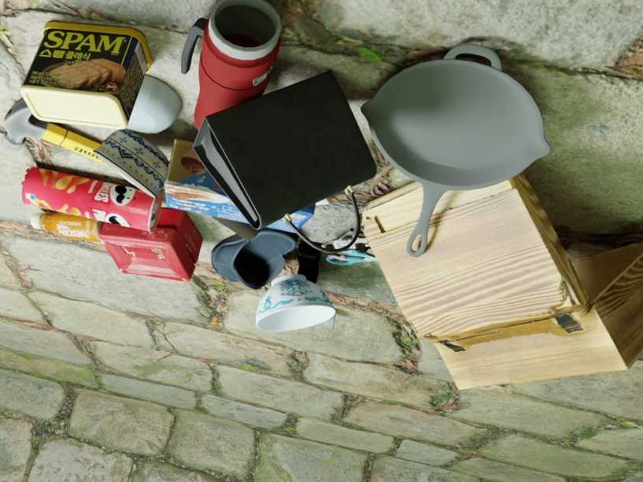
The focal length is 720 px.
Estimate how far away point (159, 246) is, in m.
1.278
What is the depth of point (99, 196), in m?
1.204
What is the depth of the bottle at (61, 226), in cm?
137.1
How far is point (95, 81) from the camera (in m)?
0.860
